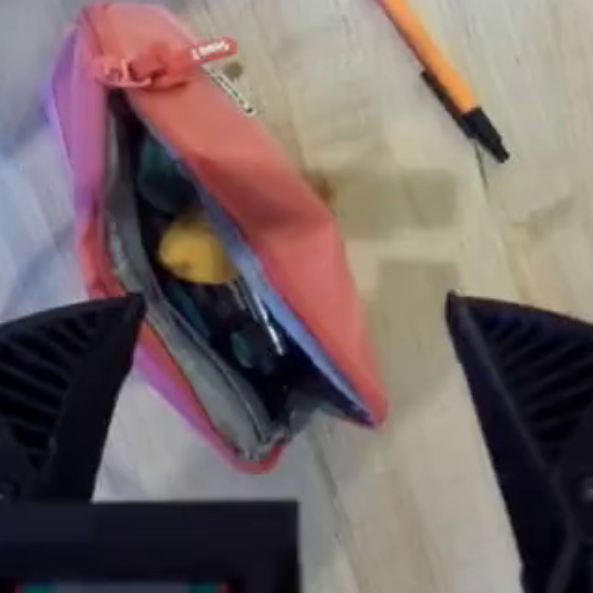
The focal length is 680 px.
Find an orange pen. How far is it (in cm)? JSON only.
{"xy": [440, 75], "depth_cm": 35.0}
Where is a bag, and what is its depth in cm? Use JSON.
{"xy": [254, 358], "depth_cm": 34.0}
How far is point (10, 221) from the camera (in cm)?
34.7
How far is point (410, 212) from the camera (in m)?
0.367
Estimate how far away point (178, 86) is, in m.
0.267
